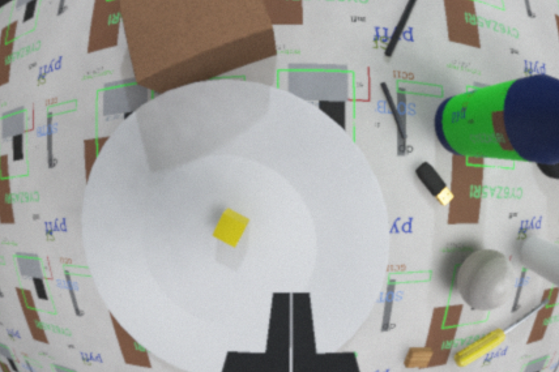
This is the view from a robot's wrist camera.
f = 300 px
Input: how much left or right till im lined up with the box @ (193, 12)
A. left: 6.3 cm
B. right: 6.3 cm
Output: A
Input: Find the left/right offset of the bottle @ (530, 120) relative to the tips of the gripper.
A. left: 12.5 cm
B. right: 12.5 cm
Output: B
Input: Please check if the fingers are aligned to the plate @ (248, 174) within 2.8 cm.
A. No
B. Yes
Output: A
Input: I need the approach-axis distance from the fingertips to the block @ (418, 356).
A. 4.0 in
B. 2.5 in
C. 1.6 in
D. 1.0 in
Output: A
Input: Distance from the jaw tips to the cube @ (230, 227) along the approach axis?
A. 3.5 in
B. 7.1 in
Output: A
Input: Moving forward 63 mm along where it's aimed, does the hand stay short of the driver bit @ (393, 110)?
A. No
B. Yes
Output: B
